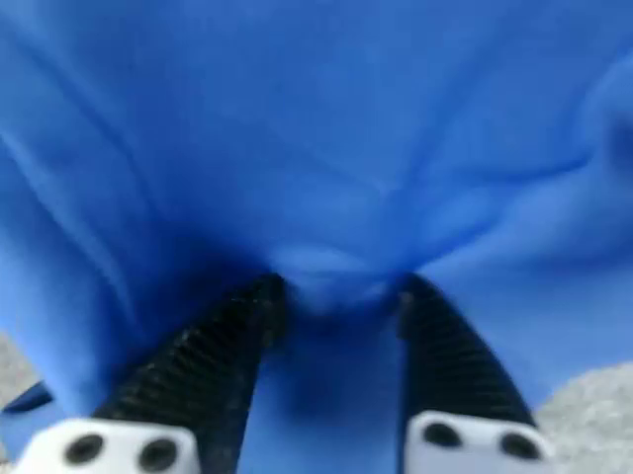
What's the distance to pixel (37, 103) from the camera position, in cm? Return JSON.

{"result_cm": 10.8}

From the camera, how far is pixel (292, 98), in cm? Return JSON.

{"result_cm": 10.4}

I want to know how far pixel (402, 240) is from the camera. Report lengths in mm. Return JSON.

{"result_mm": 120}

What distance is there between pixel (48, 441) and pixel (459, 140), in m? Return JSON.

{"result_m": 0.101}

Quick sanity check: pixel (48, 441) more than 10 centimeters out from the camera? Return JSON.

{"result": false}

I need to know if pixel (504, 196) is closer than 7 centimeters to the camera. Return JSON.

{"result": false}

